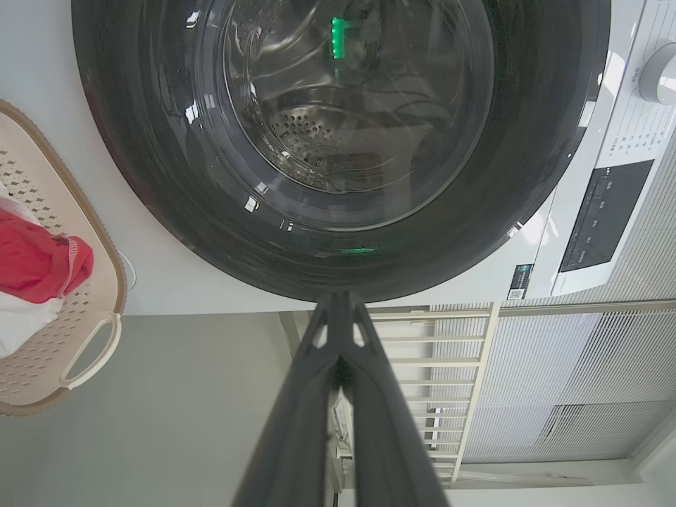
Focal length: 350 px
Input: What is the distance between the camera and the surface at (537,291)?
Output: 497mm
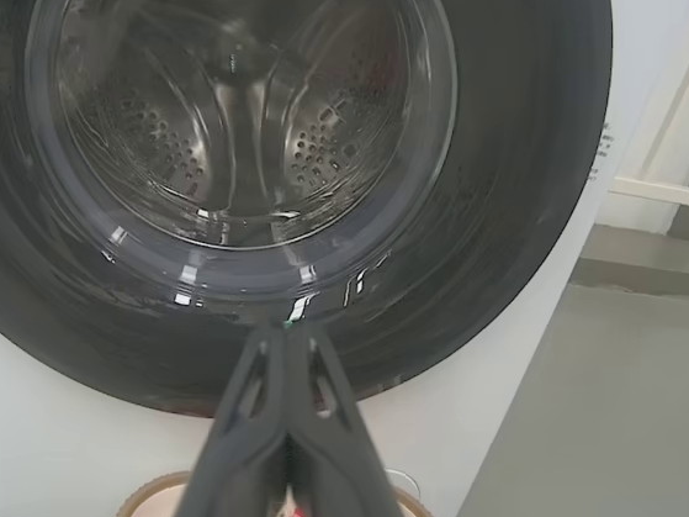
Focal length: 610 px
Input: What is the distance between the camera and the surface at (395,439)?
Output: 585mm
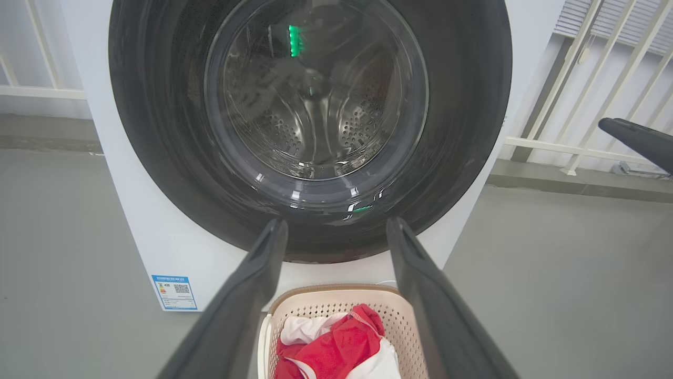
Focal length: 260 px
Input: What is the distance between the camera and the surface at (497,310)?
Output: 648mm
